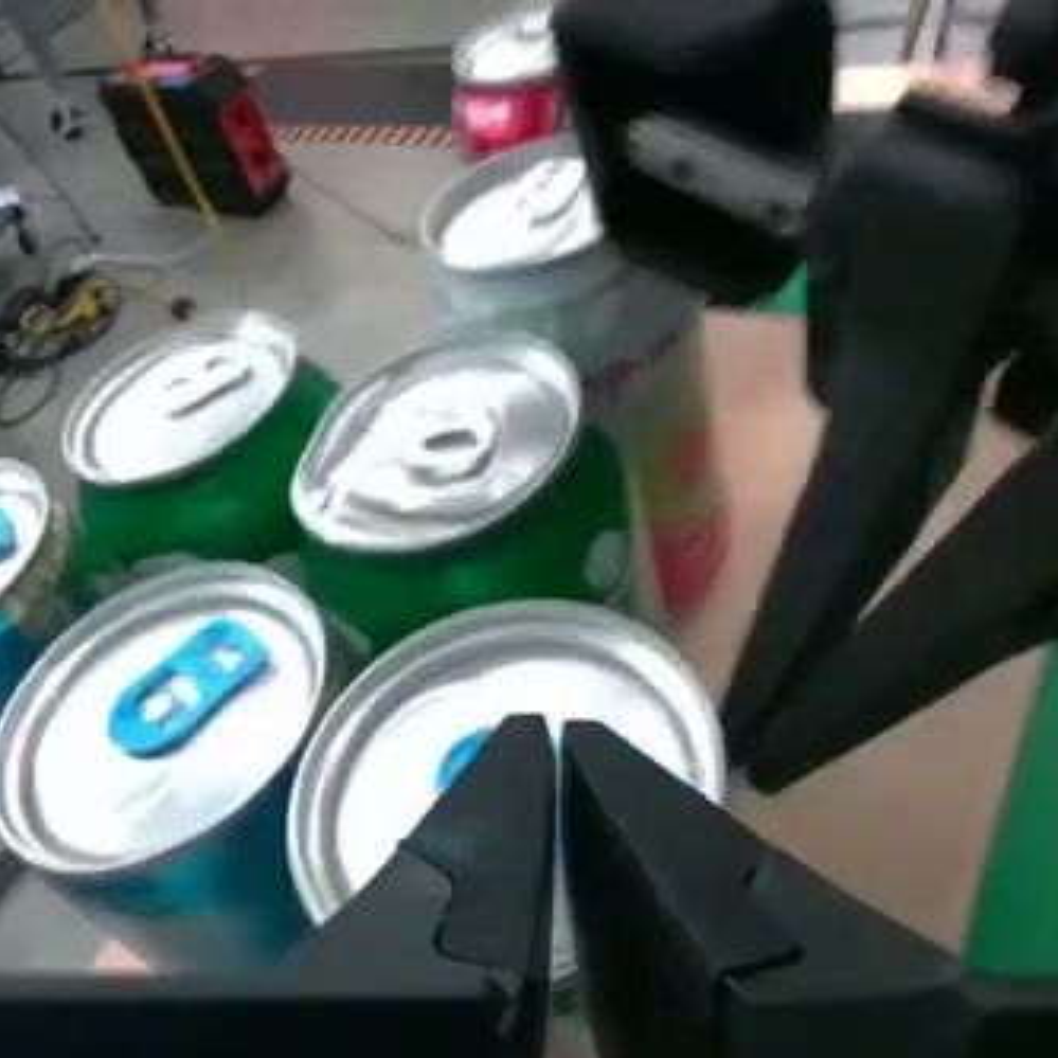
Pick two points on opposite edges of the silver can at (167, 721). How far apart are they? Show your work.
True size ~ 5.5 cm
Endpoints: (131, 944), (193, 567)
Apparent size = sqrt((193 - 131)**2 + (944 - 567)**2) = 382 px
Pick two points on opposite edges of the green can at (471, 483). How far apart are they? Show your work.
True size ~ 5.7 cm
Endpoints: (296, 515), (618, 458)
Apparent size = sqrt((618 - 296)**2 + (515 - 458)**2) = 327 px
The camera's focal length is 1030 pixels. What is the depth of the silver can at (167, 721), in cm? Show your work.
Distance from the camera = focal length * true size / apparent size = 1030 * 5.5 / 382 = 14.8 cm
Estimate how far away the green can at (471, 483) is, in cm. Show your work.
Distance from the camera = focal length * true size / apparent size = 1030 * 5.7 / 327 = 18.0 cm
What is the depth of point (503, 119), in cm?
28.8
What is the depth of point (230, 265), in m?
2.68
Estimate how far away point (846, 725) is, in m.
0.13
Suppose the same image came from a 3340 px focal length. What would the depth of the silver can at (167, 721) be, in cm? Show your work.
Distance from the camera = focal length * true size / apparent size = 3340 * 5.5 / 382 = 48.1 cm
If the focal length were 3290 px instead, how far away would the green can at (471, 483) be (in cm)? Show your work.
Distance from the camera = focal length * true size / apparent size = 3290 * 5.7 / 327 = 57.3 cm
